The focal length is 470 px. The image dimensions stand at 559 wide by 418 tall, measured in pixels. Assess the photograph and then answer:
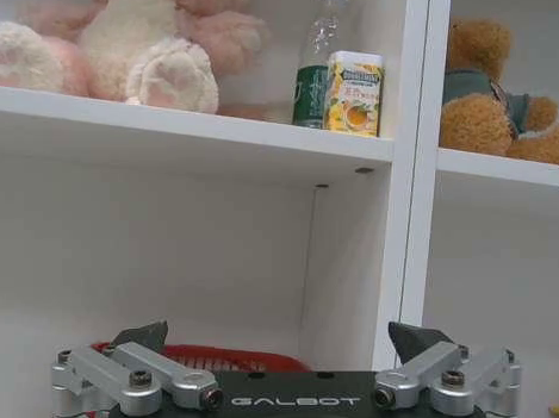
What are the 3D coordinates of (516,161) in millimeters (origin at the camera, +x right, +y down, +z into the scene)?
(197, -39, 399)

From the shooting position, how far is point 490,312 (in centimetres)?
65.5

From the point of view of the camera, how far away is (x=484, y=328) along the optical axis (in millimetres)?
652

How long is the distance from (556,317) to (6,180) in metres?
0.752

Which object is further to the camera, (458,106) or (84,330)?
(84,330)

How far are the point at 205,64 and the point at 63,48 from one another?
13.2 centimetres

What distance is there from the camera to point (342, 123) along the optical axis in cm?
40.6

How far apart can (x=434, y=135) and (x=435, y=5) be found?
107 mm

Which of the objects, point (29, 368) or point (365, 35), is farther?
point (29, 368)

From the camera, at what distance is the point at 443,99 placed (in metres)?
0.521

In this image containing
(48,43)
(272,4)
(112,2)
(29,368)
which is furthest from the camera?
(272,4)

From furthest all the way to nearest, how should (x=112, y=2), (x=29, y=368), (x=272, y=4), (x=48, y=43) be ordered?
(x=272, y=4), (x=29, y=368), (x=112, y=2), (x=48, y=43)

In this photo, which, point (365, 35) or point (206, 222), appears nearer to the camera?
point (365, 35)

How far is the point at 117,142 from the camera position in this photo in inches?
15.88

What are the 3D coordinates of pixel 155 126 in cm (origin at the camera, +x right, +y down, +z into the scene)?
(-9.1, -6.0, 34.2)

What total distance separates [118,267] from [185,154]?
21.0cm

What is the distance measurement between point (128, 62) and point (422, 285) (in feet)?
1.068

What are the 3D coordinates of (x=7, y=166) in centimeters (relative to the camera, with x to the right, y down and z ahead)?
(-32.2, -5.1, 53.8)

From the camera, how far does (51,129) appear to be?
1.217 ft

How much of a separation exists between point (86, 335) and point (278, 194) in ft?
0.958

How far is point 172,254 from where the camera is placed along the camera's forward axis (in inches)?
22.52

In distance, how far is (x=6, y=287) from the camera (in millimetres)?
534

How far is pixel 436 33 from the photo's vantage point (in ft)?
1.282
